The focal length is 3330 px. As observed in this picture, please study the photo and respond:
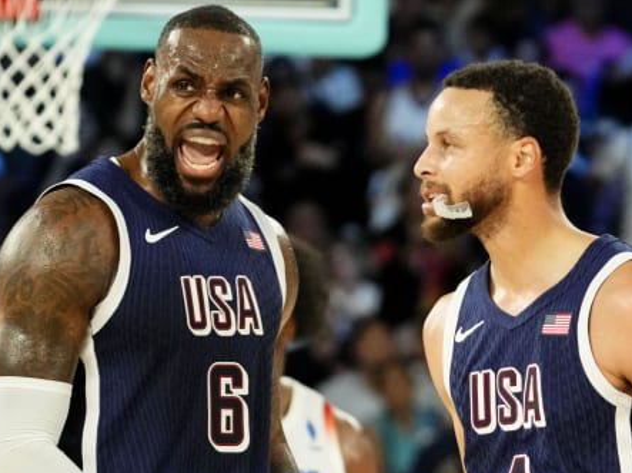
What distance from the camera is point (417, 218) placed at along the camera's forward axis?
72.3 ft

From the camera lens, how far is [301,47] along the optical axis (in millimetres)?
12187

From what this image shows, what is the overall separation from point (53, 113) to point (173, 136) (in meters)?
3.21

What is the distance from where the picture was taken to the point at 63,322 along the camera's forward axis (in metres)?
7.92

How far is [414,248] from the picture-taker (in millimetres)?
21694

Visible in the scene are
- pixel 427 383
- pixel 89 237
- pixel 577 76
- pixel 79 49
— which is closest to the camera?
pixel 89 237

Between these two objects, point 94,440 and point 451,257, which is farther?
point 451,257

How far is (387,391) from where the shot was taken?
1871cm

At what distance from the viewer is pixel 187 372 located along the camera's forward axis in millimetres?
8320

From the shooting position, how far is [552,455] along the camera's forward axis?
848 centimetres

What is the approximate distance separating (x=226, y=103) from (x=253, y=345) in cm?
63

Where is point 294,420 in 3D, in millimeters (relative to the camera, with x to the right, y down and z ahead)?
(-76, 653, 11767)

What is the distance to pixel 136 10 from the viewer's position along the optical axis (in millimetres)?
12122

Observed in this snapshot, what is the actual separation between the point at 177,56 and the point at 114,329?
0.79 metres

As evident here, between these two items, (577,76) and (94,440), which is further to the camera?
(577,76)

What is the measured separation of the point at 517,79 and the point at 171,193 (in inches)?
45.8

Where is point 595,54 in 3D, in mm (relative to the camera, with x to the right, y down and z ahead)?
(2145, -1396, 25514)

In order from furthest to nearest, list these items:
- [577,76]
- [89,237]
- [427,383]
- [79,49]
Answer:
[577,76]
[427,383]
[79,49]
[89,237]

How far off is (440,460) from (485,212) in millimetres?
8250

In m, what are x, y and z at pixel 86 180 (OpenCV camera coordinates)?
(-0.58, -0.14, 8.40)

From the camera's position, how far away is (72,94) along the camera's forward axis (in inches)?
469

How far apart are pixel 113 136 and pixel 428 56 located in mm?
3514

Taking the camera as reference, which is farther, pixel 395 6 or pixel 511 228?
pixel 395 6
